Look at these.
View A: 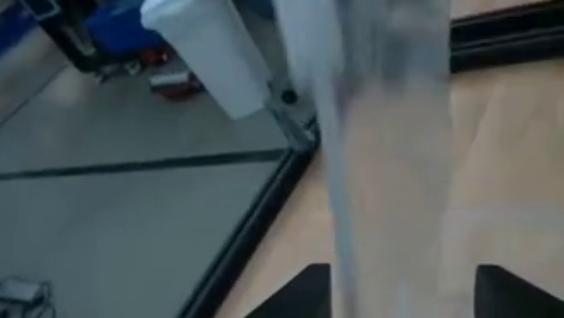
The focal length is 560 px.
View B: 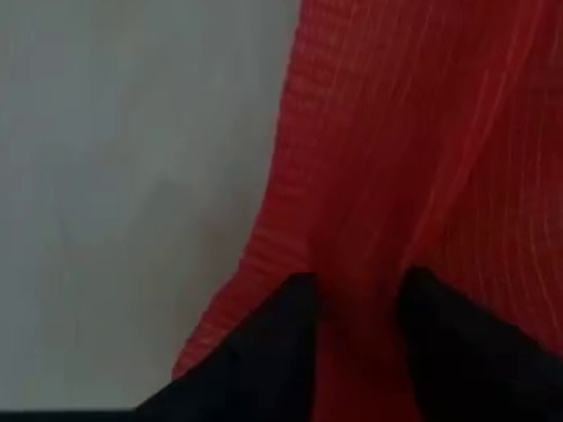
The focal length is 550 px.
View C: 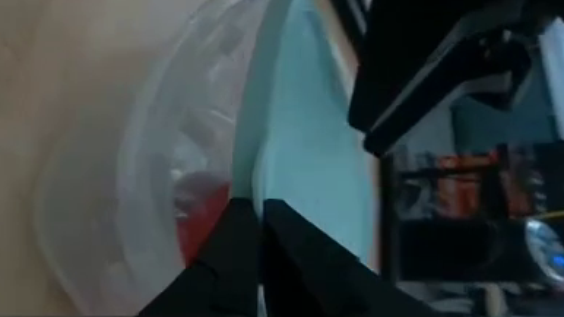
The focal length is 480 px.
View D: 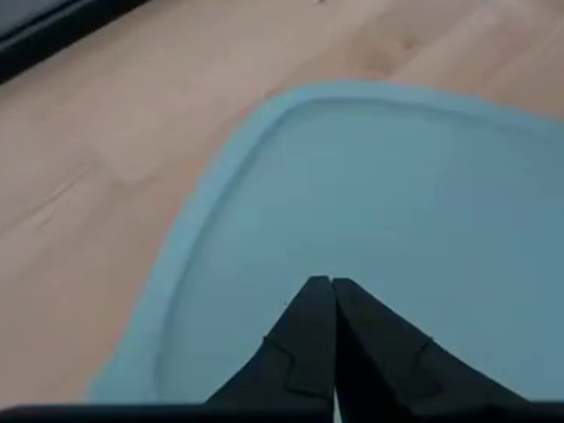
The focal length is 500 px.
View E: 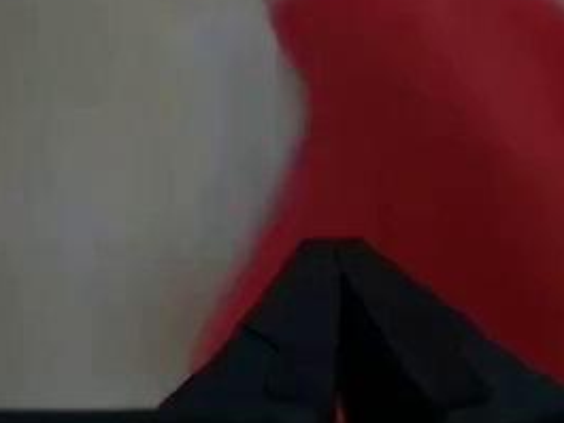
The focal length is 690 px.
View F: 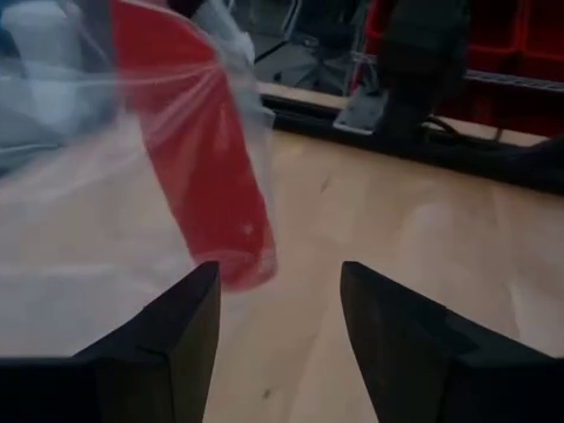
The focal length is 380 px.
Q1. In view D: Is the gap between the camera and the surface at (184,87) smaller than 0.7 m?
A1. yes

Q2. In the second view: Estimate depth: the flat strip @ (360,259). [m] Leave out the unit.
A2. 0.11

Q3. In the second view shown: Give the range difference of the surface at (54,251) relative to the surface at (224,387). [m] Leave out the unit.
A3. 0.05

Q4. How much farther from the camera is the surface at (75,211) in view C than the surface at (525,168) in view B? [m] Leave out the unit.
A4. 0.08

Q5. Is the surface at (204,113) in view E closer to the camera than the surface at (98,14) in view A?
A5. yes

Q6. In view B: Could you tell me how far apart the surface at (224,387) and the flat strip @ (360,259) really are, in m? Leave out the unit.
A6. 0.05

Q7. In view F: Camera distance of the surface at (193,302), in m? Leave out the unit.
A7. 0.08

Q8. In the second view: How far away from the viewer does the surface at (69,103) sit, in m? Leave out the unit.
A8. 0.10

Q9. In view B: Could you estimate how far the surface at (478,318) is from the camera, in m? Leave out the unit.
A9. 0.08

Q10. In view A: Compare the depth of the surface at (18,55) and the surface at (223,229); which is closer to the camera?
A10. surface at (223,229)

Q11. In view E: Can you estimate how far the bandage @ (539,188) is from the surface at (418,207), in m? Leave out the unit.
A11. 0.03

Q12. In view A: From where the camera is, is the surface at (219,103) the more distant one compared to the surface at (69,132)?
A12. no

